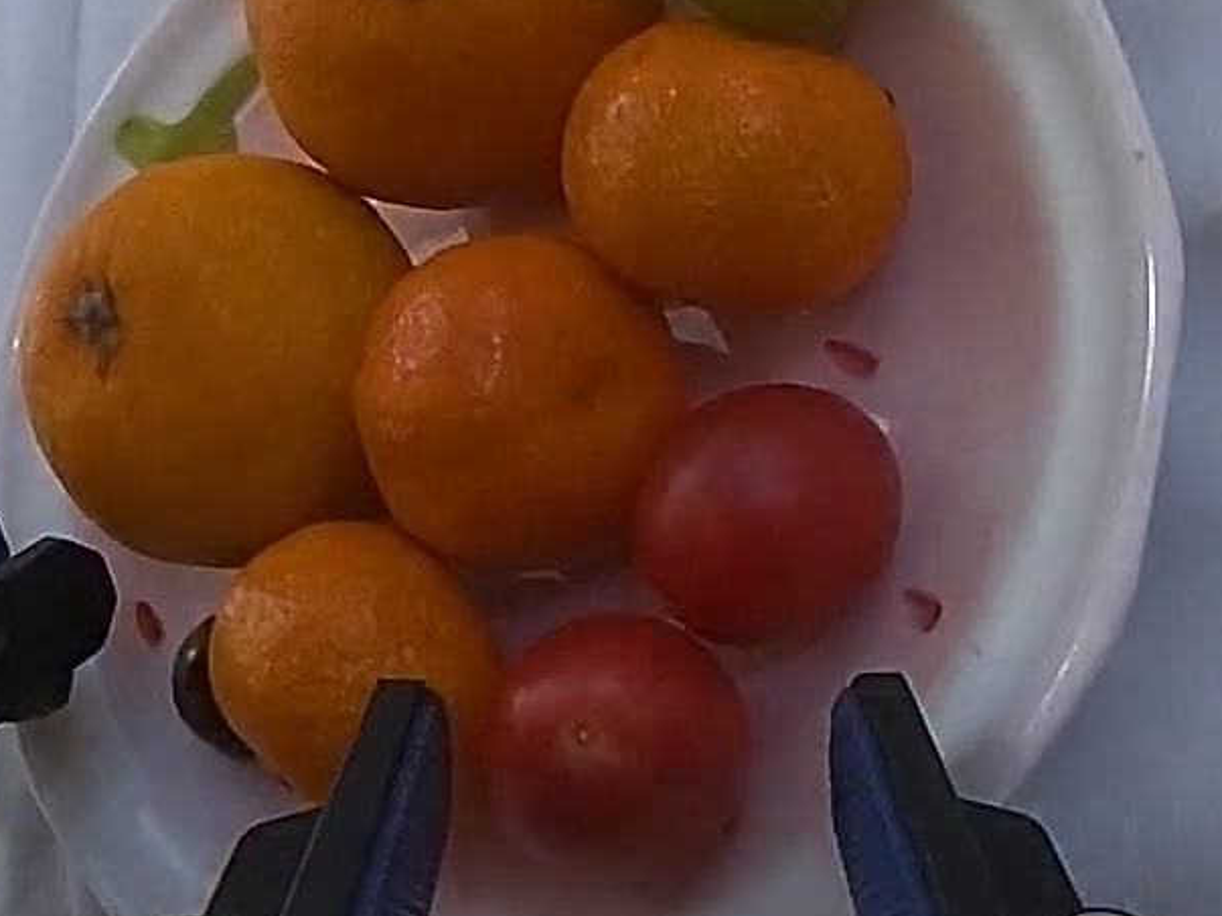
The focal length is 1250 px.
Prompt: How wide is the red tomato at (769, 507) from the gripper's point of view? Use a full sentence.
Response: The span of the red tomato at (769, 507) from edge to edge is 3.1 centimeters.

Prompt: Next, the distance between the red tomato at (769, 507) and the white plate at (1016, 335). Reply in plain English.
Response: Straight-line distance, the red tomato at (769, 507) to the white plate at (1016, 335): 3.6 centimeters.

